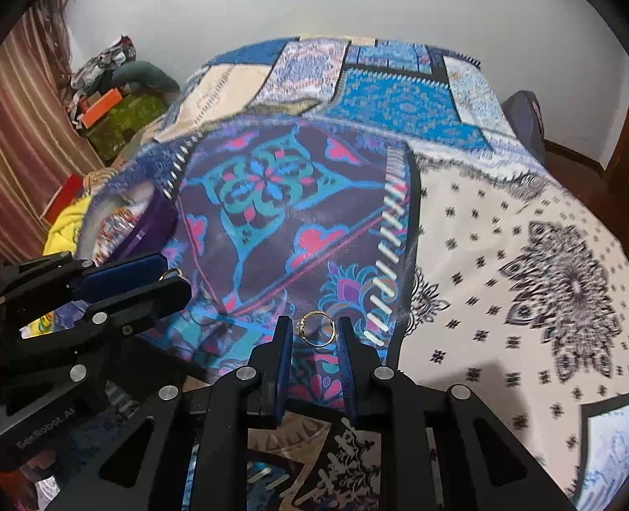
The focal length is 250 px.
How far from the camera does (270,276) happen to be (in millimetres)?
152

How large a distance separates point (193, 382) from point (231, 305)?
0.054 meters

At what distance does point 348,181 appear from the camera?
0.163 m

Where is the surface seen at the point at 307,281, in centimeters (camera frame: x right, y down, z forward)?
(-0.4, 1.5, 14.7)

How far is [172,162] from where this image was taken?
218mm

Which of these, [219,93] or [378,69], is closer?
[378,69]

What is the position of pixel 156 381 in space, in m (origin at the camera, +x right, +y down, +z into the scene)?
(-0.097, 0.077, 0.119)

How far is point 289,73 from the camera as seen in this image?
18.10 inches

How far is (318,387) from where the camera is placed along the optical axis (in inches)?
4.66

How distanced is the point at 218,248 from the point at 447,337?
149mm

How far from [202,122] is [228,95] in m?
0.099

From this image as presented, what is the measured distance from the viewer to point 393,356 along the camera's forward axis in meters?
0.121

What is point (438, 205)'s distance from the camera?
0.472 ft

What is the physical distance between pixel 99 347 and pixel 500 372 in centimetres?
15.5

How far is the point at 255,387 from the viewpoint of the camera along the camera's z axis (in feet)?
0.238

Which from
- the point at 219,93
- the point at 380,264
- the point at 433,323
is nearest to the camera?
the point at 433,323

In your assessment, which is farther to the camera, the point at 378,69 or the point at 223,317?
the point at 378,69

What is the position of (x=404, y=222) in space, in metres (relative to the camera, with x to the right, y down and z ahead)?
(0.055, -0.020, 0.147)

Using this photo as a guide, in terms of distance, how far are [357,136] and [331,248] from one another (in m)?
0.121

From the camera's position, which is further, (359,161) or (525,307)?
(359,161)

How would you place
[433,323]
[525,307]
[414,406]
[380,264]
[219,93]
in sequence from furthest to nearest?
1. [219,93]
2. [380,264]
3. [433,323]
4. [525,307]
5. [414,406]

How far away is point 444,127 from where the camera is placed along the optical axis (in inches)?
12.51

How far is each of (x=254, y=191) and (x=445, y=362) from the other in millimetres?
156
